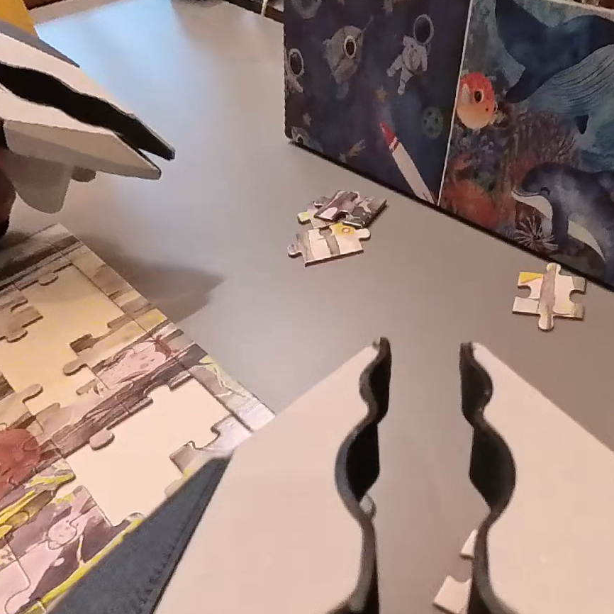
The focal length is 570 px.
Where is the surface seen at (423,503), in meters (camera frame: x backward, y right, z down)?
(-0.204, 0.045, 0.074)

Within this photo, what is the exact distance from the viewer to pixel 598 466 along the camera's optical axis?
0.269ft

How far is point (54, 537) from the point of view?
232 millimetres

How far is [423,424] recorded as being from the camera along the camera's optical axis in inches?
9.15

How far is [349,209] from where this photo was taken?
0.365m

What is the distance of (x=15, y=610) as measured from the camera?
21.3cm

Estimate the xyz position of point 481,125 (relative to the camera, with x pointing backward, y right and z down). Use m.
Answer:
(-0.311, 0.096, -0.096)

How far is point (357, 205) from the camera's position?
0.365 m

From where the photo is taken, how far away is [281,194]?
0.399 meters

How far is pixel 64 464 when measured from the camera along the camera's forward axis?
260 mm

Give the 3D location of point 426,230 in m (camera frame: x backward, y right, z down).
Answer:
(-0.338, 0.073, -0.044)

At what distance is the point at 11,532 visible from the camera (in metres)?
0.239
